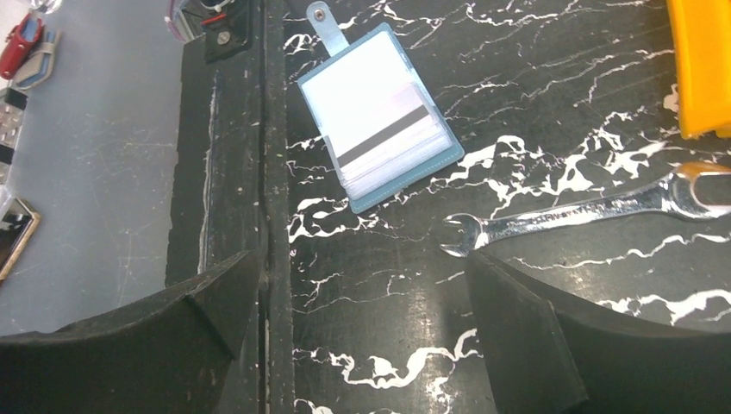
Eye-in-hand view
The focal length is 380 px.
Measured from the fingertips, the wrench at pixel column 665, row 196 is 218 millimetres away.
